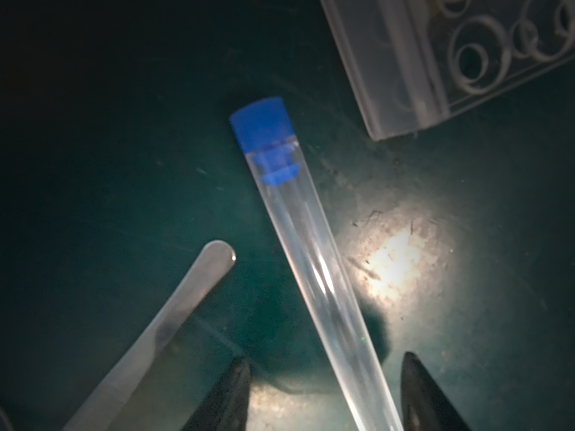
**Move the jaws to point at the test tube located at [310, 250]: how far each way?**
Left: 0.4 centimeters, up: 2.9 centimeters

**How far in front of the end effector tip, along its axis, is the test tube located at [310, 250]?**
1.7 centimeters

